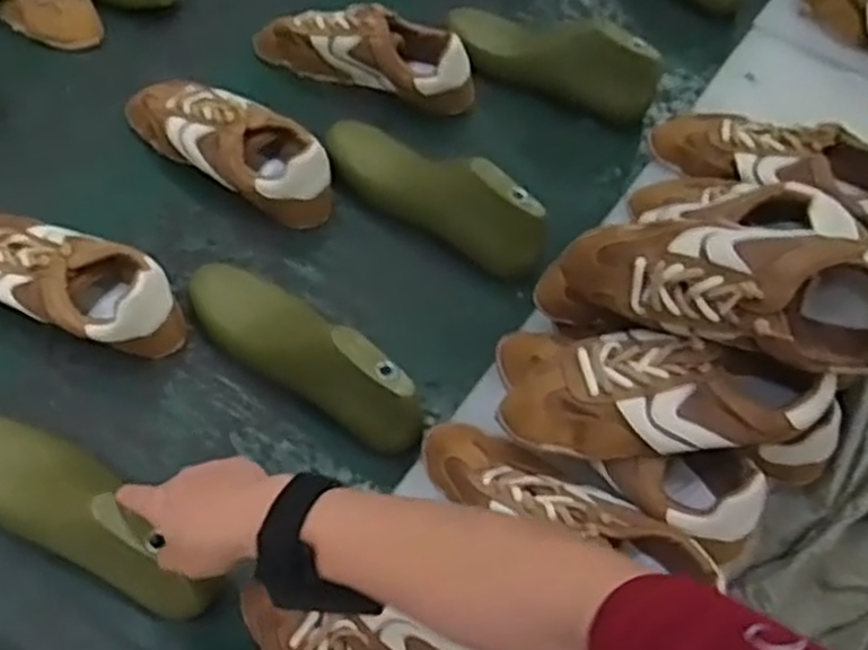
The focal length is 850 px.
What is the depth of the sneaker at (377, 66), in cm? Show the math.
Edge pixels: (255, 35), (474, 97)
Actual size across the view ≈ 24.4 cm
Apparent size = sqrt((474 - 255)^2 + (97 - 35)^2) = 228 px
Distance from the camera = focal length * actual size / apparent size = 850 * 24.4 / 228 = 91.0 cm
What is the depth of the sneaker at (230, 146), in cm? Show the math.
Edge pixels: (134, 94), (332, 209)
Actual size across the view ≈ 22.4 cm
Apparent size = sqrt((332 - 134)^2 + (209 - 94)^2) = 229 px
Distance from the camera = focal length * actual size / apparent size = 850 * 22.4 / 229 = 83.1 cm
